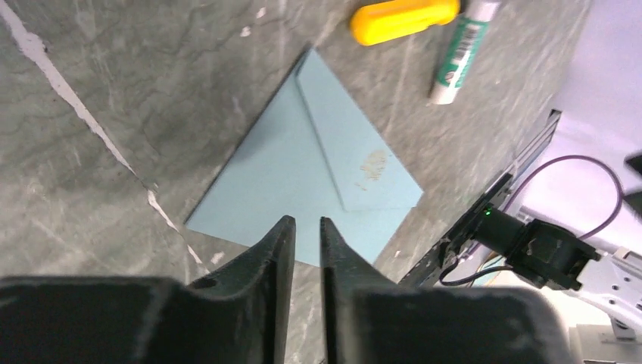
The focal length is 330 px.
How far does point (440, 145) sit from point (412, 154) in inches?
2.03

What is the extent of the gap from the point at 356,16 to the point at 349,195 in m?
0.126

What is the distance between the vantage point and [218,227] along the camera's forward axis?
0.589 feet

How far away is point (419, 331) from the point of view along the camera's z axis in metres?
0.031

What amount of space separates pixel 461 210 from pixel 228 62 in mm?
428

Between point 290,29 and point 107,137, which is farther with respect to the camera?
point 290,29

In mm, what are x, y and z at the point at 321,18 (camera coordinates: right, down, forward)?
(1, -83, 163)

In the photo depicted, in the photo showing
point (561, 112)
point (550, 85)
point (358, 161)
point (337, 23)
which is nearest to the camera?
point (337, 23)

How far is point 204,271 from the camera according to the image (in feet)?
0.616

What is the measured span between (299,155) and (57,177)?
114 millimetres

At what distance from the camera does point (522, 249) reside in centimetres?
46.2

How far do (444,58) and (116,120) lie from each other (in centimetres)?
23.2

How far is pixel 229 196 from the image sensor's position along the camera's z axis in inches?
6.86

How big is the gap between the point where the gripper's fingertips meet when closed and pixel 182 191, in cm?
6.1

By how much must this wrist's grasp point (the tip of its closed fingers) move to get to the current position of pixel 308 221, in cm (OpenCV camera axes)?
(-0.2, 0.9, 8.2)

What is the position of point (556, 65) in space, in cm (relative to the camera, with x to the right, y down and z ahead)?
(34.1, -17.1, 46.7)

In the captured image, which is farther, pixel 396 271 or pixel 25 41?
pixel 396 271

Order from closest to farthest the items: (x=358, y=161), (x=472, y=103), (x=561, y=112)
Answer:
(x=358, y=161) < (x=472, y=103) < (x=561, y=112)

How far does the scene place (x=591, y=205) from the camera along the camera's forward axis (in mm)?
679

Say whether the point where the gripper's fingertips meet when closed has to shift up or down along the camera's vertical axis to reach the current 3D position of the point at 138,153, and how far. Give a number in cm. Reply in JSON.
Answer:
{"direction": "up", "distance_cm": 3.0}

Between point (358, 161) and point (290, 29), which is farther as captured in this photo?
point (358, 161)

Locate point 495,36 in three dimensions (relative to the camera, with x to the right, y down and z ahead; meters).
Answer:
(0.161, -0.136, 0.297)

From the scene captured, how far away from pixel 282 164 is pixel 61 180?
10.1 centimetres

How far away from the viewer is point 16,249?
0.391ft

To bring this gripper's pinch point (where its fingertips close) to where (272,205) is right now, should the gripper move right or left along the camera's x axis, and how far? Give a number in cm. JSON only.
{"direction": "left", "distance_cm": 2.3}

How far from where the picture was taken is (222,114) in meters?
0.151

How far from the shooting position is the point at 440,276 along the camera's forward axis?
48.9 cm
